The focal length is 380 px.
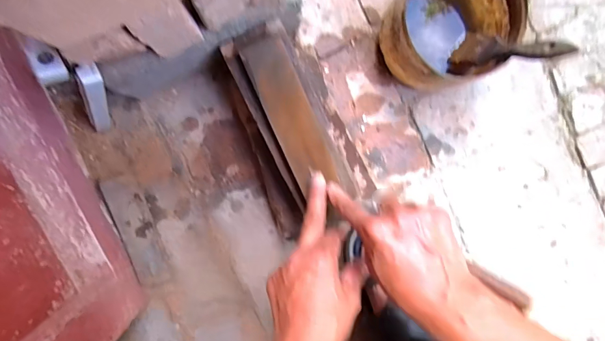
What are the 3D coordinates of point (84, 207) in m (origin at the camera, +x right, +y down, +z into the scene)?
(-0.292, 0.050, 0.504)

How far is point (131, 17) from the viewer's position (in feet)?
1.022

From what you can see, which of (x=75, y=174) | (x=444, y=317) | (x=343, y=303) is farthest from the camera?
(x=75, y=174)

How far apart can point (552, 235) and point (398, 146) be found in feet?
0.974

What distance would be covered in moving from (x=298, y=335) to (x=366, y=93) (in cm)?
36.1

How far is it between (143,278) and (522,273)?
1.936ft

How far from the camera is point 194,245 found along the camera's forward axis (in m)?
0.568

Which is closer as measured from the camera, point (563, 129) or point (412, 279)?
point (412, 279)

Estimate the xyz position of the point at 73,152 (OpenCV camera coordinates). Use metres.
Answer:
(-0.325, -0.025, 0.534)

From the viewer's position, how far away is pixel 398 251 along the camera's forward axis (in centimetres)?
33.4

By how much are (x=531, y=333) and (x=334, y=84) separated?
39.4 centimetres

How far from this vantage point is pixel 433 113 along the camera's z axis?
58.0 cm

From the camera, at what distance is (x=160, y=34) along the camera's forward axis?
1.169 ft

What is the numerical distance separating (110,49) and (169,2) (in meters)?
0.073

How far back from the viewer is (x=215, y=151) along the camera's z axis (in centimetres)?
56.0

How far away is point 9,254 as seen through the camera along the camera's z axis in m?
0.428

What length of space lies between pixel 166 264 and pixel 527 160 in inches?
22.93

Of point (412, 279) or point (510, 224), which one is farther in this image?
point (510, 224)

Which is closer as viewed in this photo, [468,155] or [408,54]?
[408,54]

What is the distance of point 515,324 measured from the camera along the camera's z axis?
304 millimetres

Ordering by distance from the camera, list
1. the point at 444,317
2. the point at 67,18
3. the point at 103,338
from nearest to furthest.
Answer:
the point at 67,18
the point at 444,317
the point at 103,338

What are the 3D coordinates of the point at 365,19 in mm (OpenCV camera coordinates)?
(94, -227, 564)

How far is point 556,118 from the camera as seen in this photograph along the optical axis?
0.598 meters
